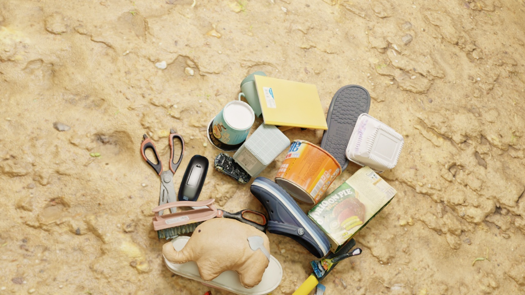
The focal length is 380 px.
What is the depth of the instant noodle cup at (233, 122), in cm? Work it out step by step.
Opposite edges: (248, 104), (215, 146)
Physical size: about 13.5 cm
Size in the image = sqrt((248 - 215)^2 + (146 - 104)^2) = 53 px
Distance = focal length * physical size / size in the image = 380 * 13.5 / 53 = 96.8 cm
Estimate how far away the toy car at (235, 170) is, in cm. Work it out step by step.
Opposite edges: (215, 158), (250, 179)
Physical size: about 10.4 cm
Size in the image = sqrt((250 - 215)^2 + (179 - 158)^2) = 41 px
Distance = focal length * physical size / size in the image = 380 * 10.4 / 41 = 96.4 cm
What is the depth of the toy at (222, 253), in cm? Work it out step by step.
Opposite edges: (163, 244), (269, 261)
Physical size: about 23.0 cm
Size in the image = sqrt((269 - 163)^2 + (261 - 244)^2) = 107 px
Distance = focal length * physical size / size in the image = 380 * 23.0 / 107 = 81.7 cm
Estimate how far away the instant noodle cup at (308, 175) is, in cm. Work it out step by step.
Opposite edges: (291, 142), (339, 174)
Physical size: about 14.7 cm
Size in the image = sqrt((339 - 291)^2 + (174 - 142)^2) = 58 px
Distance = focal length * physical size / size in the image = 380 * 14.7 / 58 = 96.3 cm
